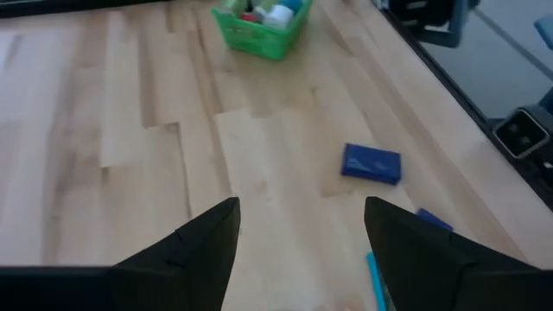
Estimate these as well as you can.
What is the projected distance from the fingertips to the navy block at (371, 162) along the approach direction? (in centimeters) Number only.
18.1
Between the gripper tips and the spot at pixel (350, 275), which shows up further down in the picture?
the spot at pixel (350, 275)
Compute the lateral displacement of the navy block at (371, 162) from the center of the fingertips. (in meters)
0.088 right
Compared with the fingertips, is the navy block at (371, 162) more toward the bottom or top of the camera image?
top
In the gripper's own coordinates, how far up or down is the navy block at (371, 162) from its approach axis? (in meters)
0.051 down
